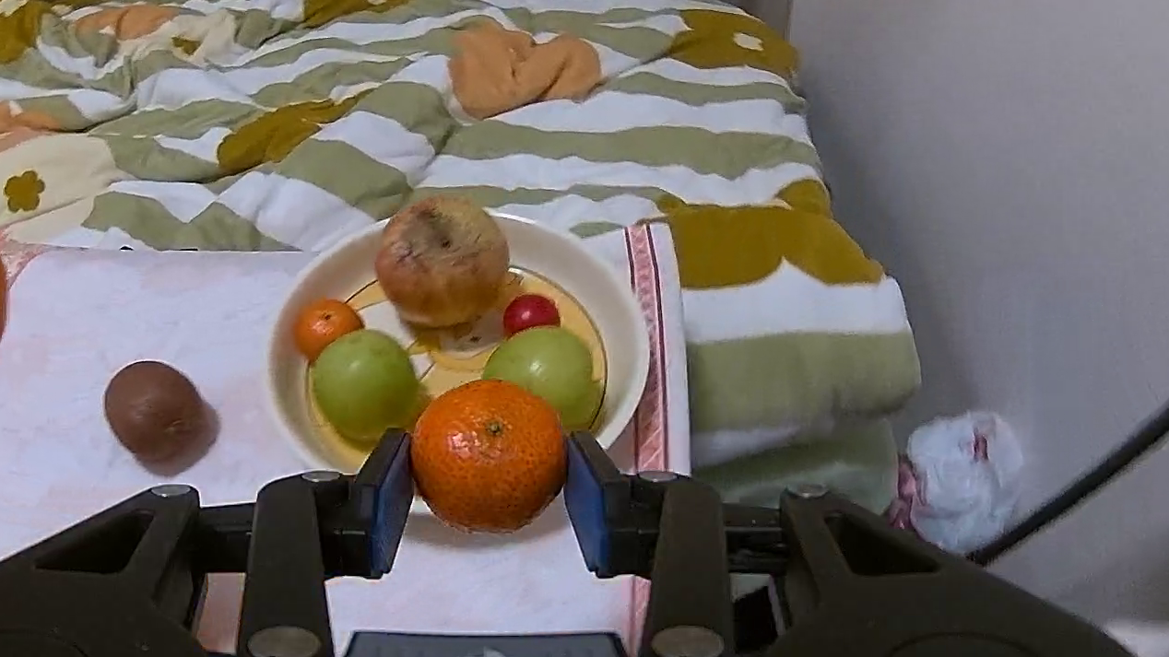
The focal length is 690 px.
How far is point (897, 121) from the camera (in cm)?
82.4
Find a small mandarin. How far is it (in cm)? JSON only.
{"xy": [326, 326], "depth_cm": 35.7}
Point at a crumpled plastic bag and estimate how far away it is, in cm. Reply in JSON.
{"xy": [962, 468], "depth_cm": 57.3}
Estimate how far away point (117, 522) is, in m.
0.081
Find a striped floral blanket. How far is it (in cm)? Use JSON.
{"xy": [381, 122], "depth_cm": 80.9}
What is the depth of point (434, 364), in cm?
37.4
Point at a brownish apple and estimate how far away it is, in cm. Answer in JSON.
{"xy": [443, 261], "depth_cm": 35.1}
